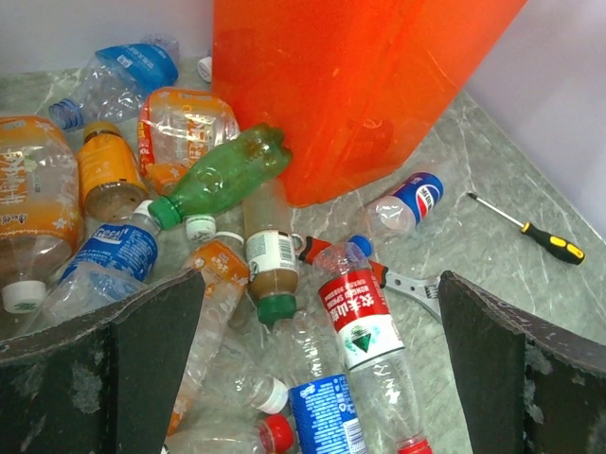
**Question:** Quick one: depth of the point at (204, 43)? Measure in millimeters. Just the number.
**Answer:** 640

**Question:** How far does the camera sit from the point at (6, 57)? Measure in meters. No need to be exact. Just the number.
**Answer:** 0.53

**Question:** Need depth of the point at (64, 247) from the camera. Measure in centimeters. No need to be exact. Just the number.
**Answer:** 39

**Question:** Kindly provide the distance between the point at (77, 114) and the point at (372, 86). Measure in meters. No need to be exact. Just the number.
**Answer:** 0.35

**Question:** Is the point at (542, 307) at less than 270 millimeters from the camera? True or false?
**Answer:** false

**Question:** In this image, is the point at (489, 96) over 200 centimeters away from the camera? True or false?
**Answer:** false

